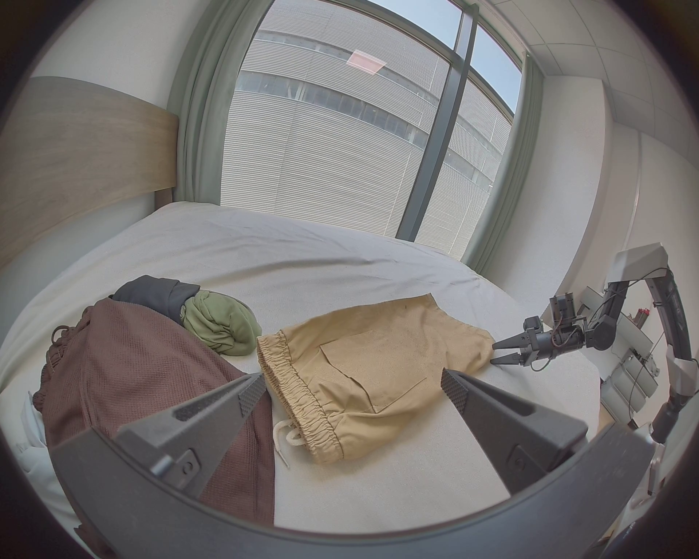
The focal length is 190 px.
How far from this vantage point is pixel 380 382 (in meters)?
0.211

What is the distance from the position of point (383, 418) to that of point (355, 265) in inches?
19.61

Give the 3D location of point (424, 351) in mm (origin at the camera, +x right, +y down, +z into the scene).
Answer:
(131, 125, 309)

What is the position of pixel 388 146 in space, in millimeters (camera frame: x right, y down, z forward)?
(268, -934, 1133)

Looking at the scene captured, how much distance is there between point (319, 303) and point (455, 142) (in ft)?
5.282

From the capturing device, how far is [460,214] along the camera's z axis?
4.999 ft

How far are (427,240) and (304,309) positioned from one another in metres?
1.471

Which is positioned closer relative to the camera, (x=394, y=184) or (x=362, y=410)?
(x=362, y=410)

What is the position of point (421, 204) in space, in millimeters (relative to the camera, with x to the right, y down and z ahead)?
(546, -579, 1331)

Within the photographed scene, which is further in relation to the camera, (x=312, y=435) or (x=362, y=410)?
(x=362, y=410)

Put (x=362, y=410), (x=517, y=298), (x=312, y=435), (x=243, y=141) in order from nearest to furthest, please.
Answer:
(x=312, y=435)
(x=362, y=410)
(x=243, y=141)
(x=517, y=298)

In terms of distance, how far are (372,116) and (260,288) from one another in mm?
1299

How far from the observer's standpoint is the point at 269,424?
0.165 m

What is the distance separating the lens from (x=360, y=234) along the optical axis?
1.129 metres

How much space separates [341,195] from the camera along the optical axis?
1225 mm

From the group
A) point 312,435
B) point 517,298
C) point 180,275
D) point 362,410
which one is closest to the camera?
point 312,435

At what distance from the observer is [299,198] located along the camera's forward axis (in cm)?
114.3

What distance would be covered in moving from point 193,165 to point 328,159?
0.787 m

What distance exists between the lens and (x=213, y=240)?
503mm

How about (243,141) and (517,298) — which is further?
(517,298)

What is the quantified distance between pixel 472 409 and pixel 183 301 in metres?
0.329

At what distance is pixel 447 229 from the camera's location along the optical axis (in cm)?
156.7

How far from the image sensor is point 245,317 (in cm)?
24.5
